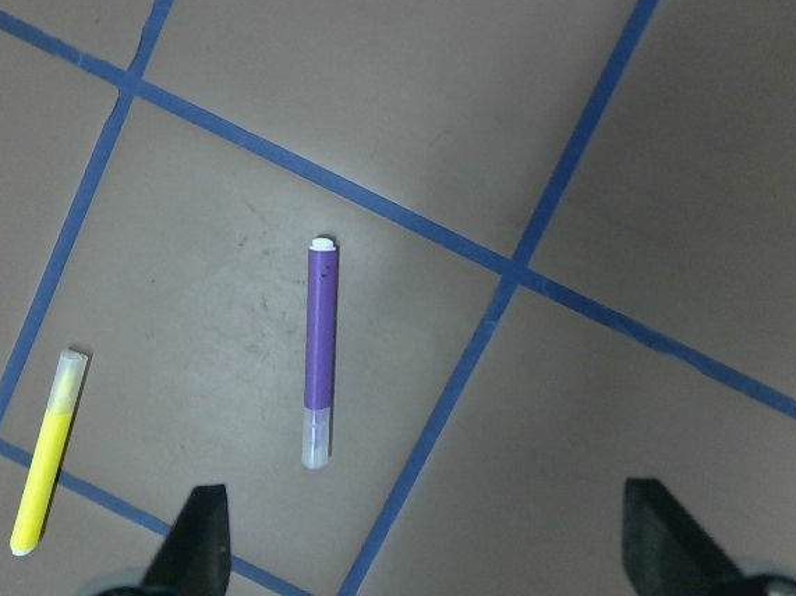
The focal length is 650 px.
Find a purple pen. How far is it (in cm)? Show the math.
Position in the image: (322, 251)
Edge pixels: (316, 468), (323, 239)
Span in pixels = sqrt((323 - 316)**2 + (468 - 239)**2) = 229 px
True span ~ 13.6 cm
Distance from the camera = focal length * true span / span in pixels = 650 * 13.6 / 229 = 38.6 cm
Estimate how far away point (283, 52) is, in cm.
35.9
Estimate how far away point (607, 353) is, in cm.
36.9
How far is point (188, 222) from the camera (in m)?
0.38
